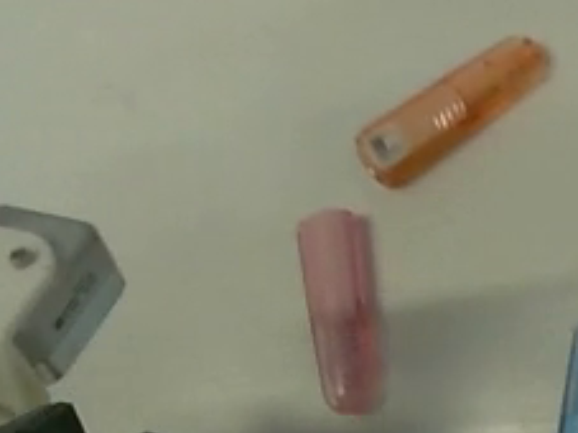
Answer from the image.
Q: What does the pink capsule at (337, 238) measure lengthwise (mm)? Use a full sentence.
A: A ruler laid along the pink capsule at (337, 238) would read about 86mm.
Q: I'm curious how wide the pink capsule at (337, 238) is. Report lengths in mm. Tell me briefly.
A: The pink capsule at (337, 238) has a width of 28mm.
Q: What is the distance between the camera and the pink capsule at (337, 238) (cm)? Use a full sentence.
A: The pink capsule at (337, 238) appears at a camera distance of 41.6cm.
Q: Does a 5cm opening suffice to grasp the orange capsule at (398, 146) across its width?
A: Yep
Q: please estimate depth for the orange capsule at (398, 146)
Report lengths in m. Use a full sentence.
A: Measured from the camera, the orange capsule at (398, 146) is 0.409m away.
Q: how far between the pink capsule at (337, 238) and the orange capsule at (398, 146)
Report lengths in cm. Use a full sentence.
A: The direct distance between the pink capsule at (337, 238) and the orange capsule at (398, 146) works out to 4.5cm.
